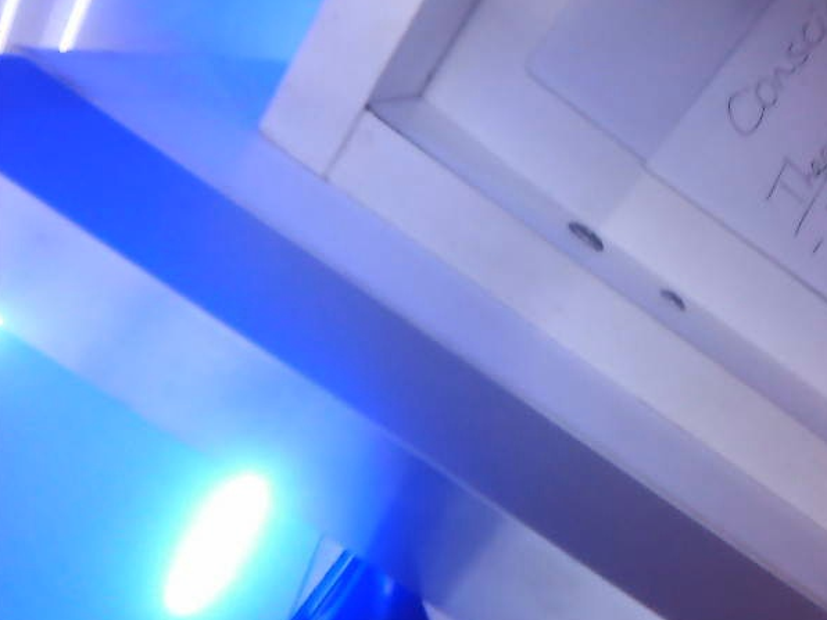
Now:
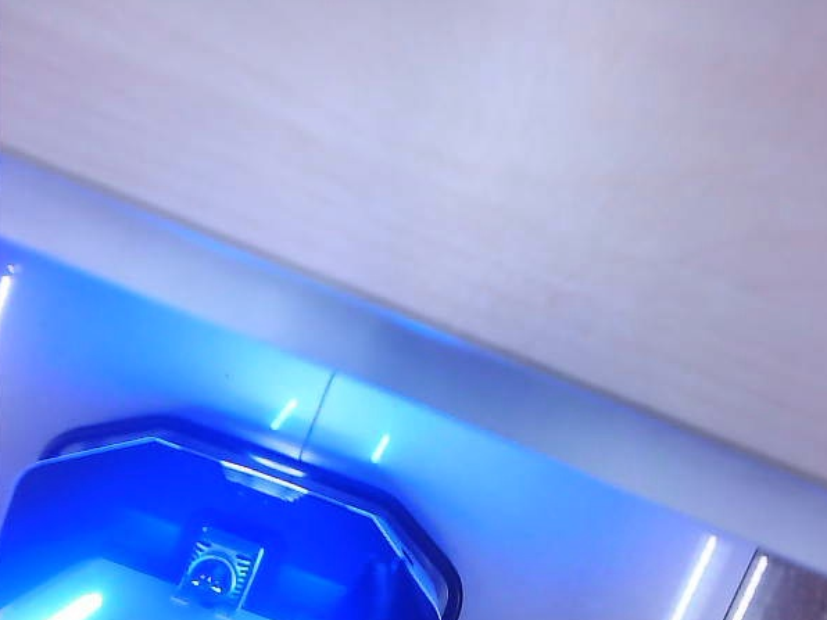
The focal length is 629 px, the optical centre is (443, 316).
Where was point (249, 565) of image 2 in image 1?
out of view
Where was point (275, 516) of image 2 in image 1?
out of view
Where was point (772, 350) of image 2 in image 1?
out of view
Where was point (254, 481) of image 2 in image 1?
out of view
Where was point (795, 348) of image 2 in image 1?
out of view
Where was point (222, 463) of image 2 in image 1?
out of view
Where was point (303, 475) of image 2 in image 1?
out of view
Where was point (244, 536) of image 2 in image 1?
out of view
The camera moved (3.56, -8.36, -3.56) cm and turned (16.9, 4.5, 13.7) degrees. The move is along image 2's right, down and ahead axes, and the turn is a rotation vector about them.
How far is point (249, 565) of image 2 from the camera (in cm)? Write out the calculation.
In image 1: out of view, so can't triangulate
Estimated depth ≈ 11.8 cm
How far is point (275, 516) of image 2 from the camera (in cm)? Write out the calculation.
In image 1: out of view, so can't triangulate
Estimated depth ≈ 12.0 cm
